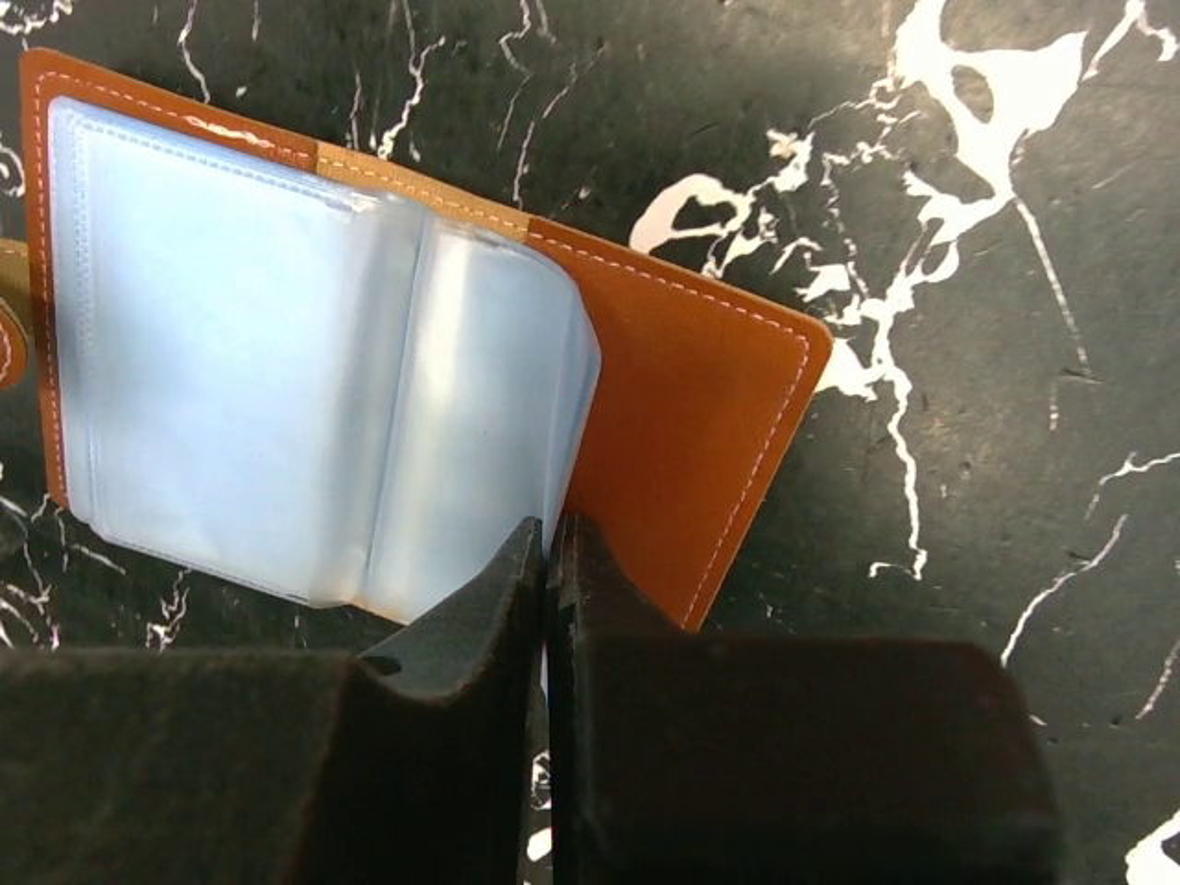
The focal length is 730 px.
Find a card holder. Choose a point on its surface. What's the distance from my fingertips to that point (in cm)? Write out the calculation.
Where the fingertips would meet: pixel (551, 531), depth ≈ 14.9 cm
Card holder: pixel (325, 382), depth ≈ 14.7 cm
Ahead = object depth - fingertip depth = 14.7 - 14.9 = -0.2 cm
Right of the fingertips ≈ -4.6 cm
Down from the fingertips ≈ -3.0 cm
Straight-line distance = sqrt(ahead^2 + right^2 + down^2) = sqrt((-0.2)^2 + (-4.6)^2 + (-3.0)^2) = 5.5 cm
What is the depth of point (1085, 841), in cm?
16.2
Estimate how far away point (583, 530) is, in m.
0.134
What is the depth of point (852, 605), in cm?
15.2
